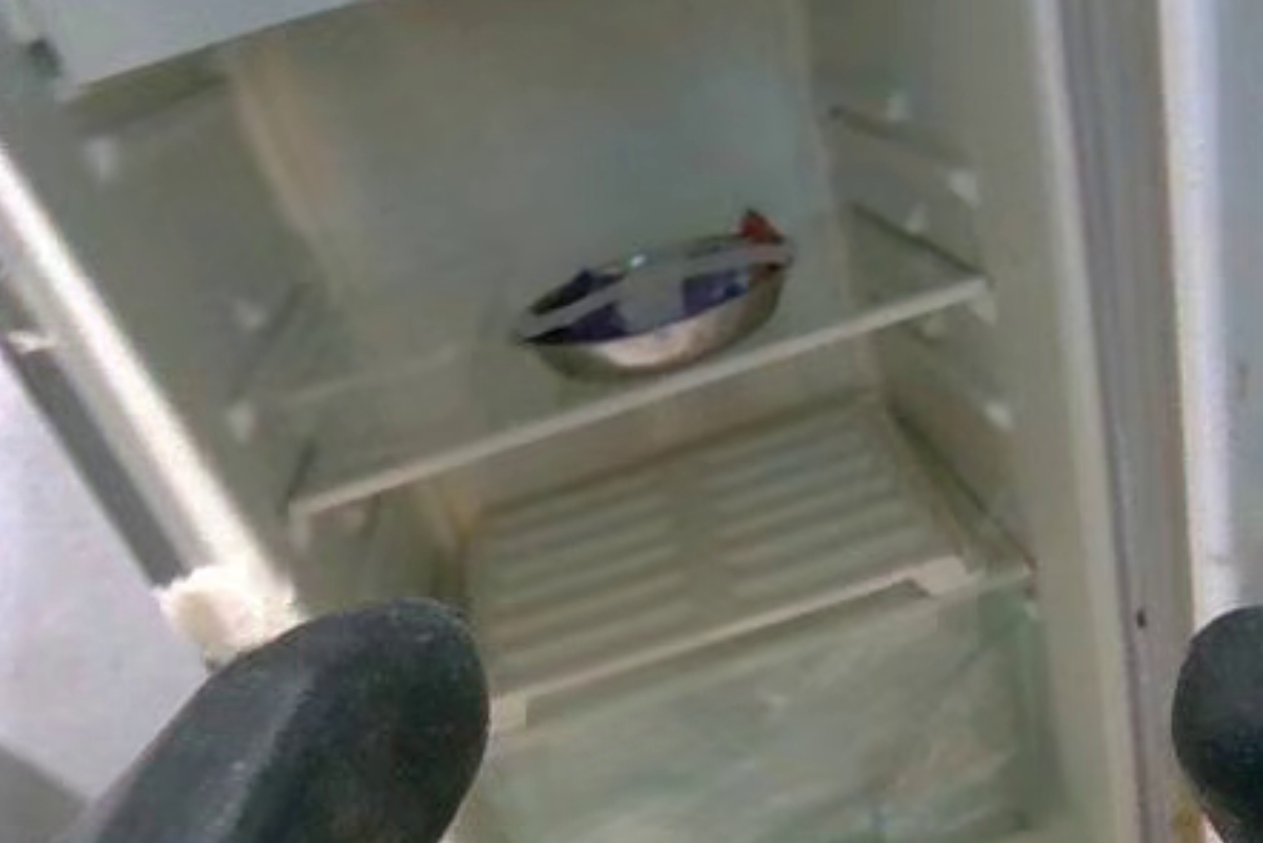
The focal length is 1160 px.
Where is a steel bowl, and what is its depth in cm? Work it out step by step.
Location: (655, 307)
Endpoints: (536, 354), (791, 261)
Span in the image = √((791 − 536)² + (354 − 261)²) = 271 px
Physical span ≈ 14.3 cm
Depth = focal length × physical span / span in the image = 1160 × 14.3 / 271 = 61.2 cm
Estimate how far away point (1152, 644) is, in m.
0.58
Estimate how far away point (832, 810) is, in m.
0.78
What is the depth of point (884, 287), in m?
0.70
